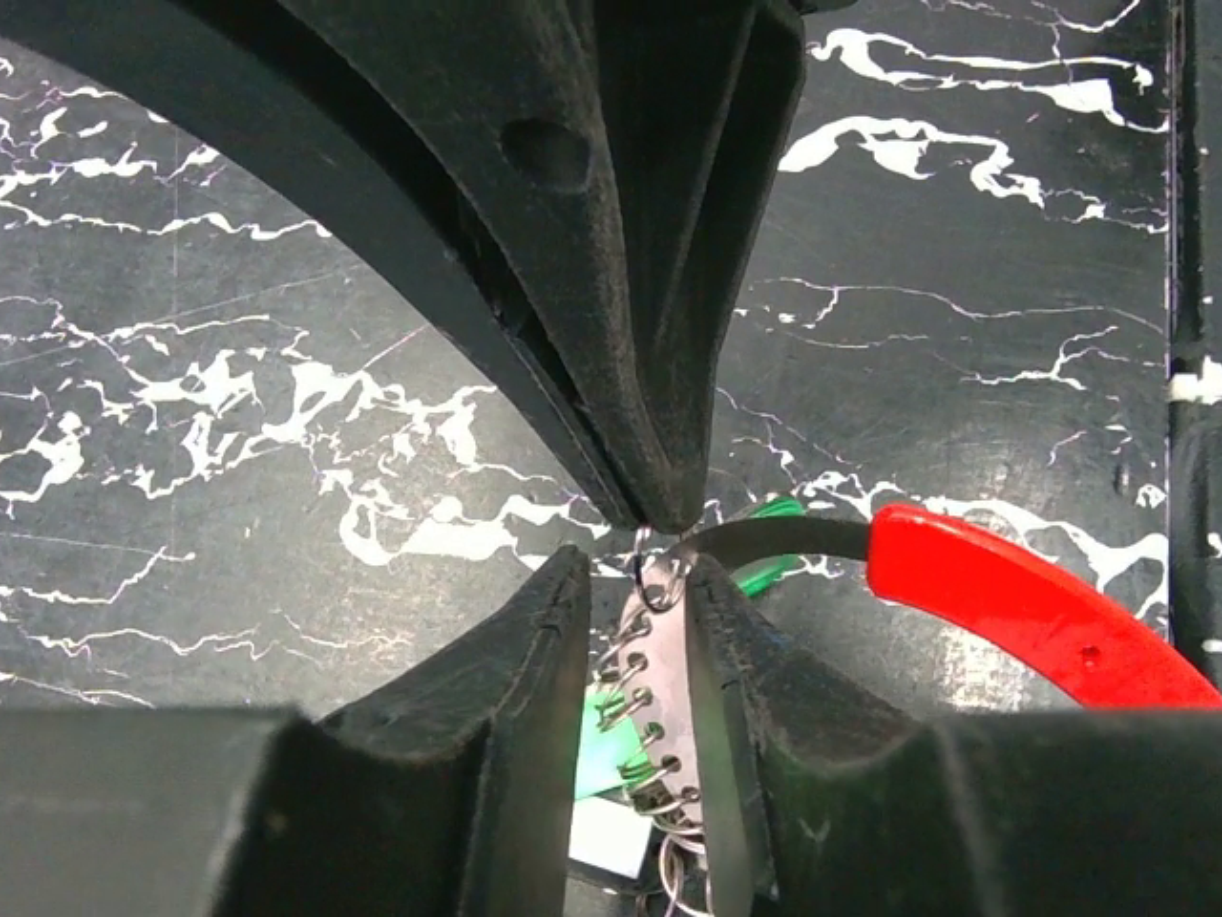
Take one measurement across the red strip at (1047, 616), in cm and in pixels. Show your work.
Real size ~ 1.8 cm
Endpoints: (1023, 662), (1070, 574)
Size in pixels = sqrt((1070 - 1023)**2 + (662 - 574)**2) = 100 px
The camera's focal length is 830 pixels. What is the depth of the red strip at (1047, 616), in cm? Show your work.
Depth = focal length * real size / size in pixels = 830 * 1.8 / 100 = 14.9 cm
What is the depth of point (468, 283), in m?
0.096
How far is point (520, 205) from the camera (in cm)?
8.2
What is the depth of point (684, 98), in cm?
10.6
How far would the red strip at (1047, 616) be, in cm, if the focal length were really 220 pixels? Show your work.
Depth = focal length * real size / size in pixels = 220 * 1.8 / 100 = 4.0 cm
